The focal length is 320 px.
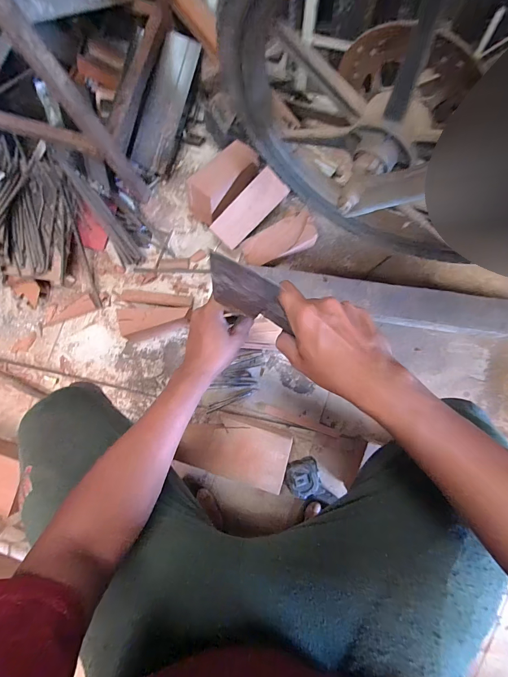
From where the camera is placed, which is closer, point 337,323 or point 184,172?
point 337,323

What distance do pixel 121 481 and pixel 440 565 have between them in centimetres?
33.2

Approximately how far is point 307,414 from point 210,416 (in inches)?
8.06

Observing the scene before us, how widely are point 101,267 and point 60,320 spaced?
152mm

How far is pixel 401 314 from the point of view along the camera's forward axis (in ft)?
2.14

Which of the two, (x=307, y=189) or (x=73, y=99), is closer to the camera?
(x=73, y=99)

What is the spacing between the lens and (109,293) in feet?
2.37

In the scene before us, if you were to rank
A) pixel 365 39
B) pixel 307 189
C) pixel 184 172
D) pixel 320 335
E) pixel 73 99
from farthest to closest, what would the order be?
pixel 184 172 > pixel 307 189 > pixel 73 99 > pixel 365 39 > pixel 320 335

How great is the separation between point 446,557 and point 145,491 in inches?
12.37

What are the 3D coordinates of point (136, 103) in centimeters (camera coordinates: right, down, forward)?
(-24.5, -49.2, 66.5)

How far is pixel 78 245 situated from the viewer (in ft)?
2.37

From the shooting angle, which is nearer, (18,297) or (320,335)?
(320,335)

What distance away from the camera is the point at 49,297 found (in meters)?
0.73

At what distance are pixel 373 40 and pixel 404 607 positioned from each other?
0.64 m

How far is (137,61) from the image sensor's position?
0.63m

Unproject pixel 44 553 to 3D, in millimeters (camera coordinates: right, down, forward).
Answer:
(-180, 185, 274)

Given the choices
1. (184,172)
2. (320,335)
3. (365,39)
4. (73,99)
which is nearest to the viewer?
(320,335)

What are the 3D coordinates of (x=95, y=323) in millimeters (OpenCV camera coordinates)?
(-358, -34, 719)

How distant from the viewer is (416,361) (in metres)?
0.68

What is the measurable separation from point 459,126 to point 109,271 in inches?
26.95

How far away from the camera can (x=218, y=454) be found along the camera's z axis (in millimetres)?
610

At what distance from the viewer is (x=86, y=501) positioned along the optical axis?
30.5cm

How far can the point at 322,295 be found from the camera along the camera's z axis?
0.66m
